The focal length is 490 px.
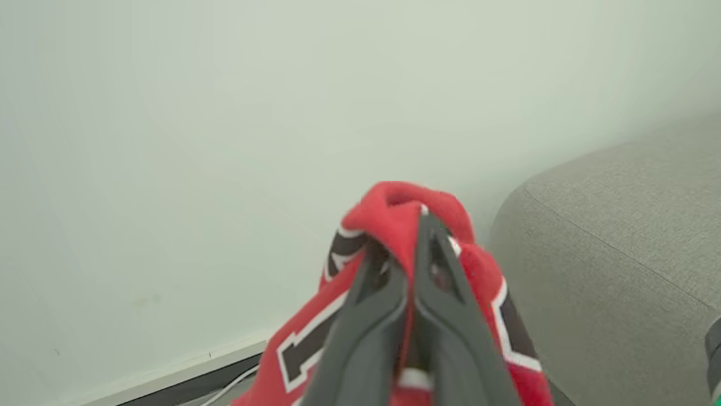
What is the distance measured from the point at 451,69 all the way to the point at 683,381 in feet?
1.462

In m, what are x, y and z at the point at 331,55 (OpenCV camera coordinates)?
(-0.032, -0.170, 0.563)

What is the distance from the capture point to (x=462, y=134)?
70.5 cm

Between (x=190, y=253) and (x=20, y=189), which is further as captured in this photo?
(x=190, y=253)

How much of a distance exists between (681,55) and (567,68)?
0.925 ft

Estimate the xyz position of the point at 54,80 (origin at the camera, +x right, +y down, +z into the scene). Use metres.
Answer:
(-0.283, -0.113, 0.458)

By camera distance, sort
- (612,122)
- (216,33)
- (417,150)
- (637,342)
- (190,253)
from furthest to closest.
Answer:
(612,122) → (417,150) → (190,253) → (216,33) → (637,342)

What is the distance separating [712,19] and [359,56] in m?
0.700

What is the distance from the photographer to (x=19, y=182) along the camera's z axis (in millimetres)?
482

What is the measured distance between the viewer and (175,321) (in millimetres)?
629

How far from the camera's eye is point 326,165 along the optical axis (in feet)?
2.060

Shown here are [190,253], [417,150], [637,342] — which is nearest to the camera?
[637,342]

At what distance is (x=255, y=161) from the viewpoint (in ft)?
1.915

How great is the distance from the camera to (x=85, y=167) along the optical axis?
504mm

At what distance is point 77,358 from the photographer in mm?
589

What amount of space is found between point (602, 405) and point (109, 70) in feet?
1.991

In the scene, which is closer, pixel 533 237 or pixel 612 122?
pixel 533 237

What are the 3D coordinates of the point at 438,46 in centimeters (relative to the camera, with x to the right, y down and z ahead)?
(10.1, -20.1, 61.8)

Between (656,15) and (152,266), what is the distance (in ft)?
2.743

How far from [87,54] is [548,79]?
60.8 cm

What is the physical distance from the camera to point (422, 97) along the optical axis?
646 millimetres

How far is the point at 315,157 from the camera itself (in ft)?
2.021

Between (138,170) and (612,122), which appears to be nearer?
(138,170)
